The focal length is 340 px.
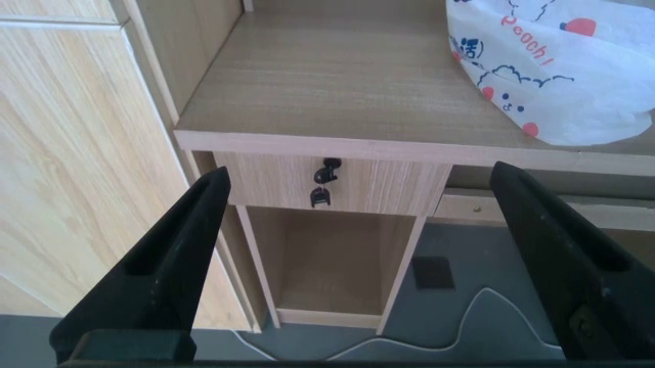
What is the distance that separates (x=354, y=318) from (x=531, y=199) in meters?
0.788

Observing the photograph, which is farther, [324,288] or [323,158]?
[324,288]

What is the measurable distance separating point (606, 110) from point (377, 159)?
0.224m

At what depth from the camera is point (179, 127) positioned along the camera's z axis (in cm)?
36.3

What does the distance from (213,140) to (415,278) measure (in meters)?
0.792

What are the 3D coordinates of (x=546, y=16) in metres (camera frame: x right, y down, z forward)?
(0.222, -0.182, 0.337)

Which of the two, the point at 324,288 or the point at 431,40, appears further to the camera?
the point at 324,288

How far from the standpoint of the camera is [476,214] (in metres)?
0.458

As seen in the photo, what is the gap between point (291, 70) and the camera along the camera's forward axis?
442 millimetres

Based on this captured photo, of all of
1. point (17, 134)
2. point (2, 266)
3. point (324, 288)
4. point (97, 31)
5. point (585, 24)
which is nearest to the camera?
point (97, 31)

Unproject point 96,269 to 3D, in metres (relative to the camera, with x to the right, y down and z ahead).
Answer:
(-0.422, 0.137, 0.602)

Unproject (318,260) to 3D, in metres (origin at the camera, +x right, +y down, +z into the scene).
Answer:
(-0.025, 0.177, 0.889)

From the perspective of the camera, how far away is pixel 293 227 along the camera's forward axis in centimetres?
94.5

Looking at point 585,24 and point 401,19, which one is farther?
point 401,19

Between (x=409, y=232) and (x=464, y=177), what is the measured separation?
0.142 metres

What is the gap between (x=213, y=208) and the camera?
0.118 meters

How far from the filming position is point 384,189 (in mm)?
430

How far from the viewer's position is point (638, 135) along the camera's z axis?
0.367 meters

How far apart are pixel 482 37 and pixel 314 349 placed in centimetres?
79.4

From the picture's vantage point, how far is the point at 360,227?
952 millimetres

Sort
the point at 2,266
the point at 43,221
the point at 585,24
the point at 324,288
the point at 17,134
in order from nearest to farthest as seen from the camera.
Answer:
the point at 585,24 < the point at 17,134 < the point at 43,221 < the point at 2,266 < the point at 324,288

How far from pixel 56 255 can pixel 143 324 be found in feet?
2.158

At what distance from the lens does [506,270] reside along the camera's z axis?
1.010 meters
